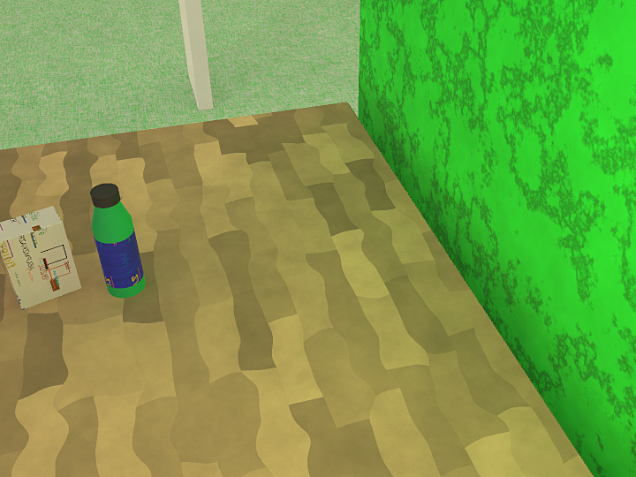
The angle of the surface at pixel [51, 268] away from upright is 0°.
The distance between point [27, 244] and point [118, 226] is 103 millimeters.
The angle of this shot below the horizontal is 38°.
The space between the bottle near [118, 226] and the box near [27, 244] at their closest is 31 millimeters.
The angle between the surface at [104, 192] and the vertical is 90°.
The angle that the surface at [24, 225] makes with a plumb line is 90°.
